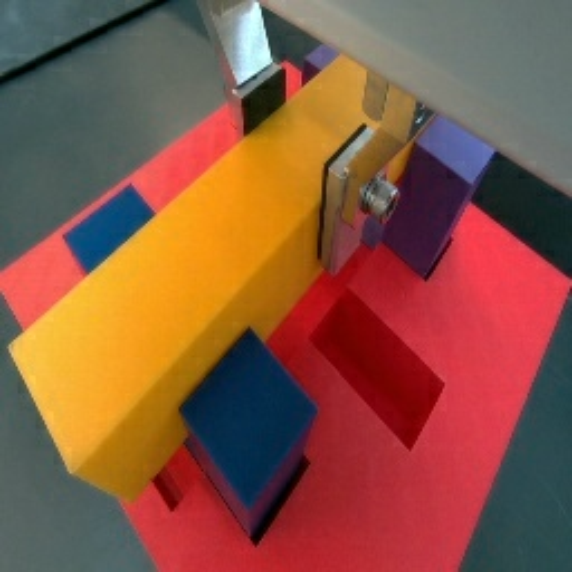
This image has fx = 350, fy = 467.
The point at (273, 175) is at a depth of 12.1 cm.
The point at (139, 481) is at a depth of 10.7 cm.
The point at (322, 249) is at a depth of 12.9 cm.
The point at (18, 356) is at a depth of 9.0 cm.
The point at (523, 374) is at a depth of 17.4 cm.
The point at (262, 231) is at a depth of 11.0 cm.
